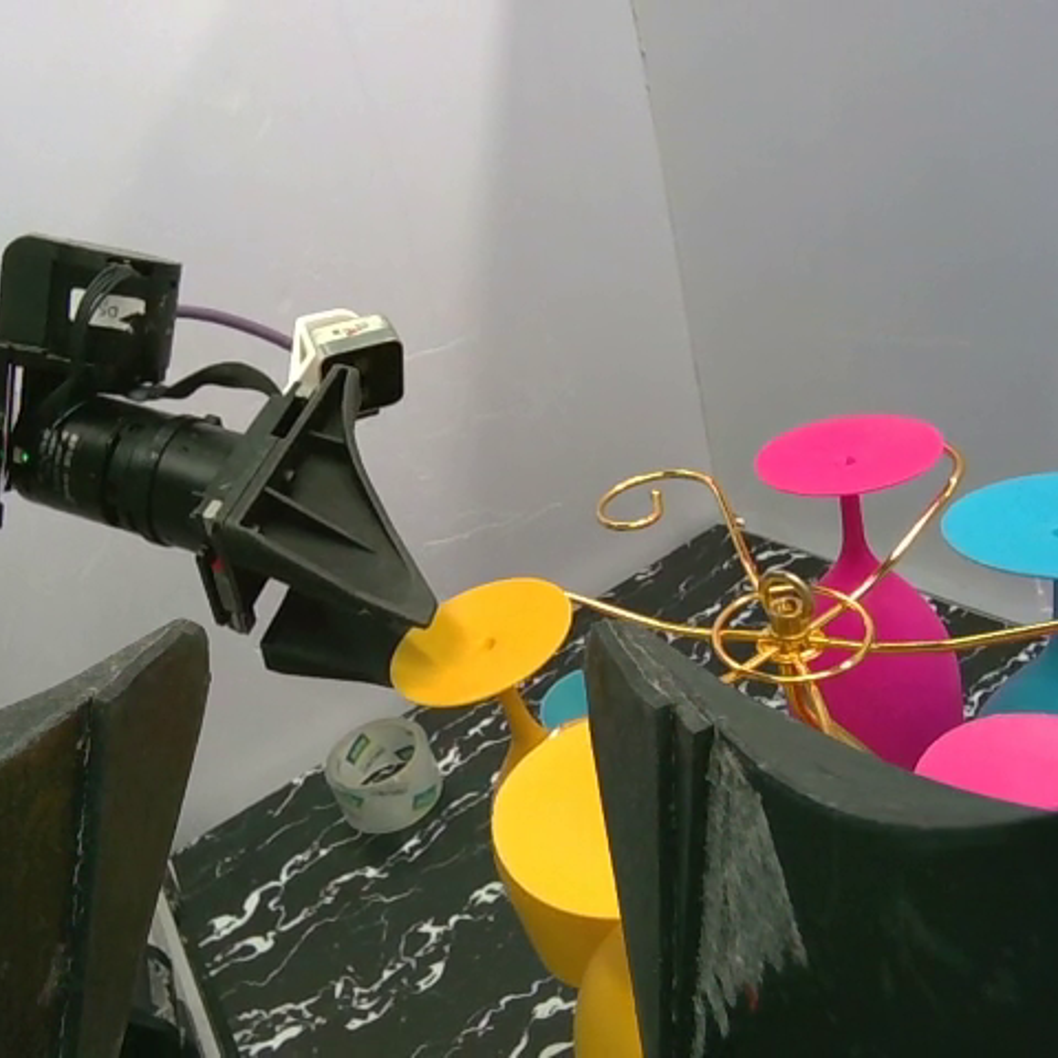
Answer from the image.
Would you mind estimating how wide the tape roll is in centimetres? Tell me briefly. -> Around 8.8 centimeters, I'd say.
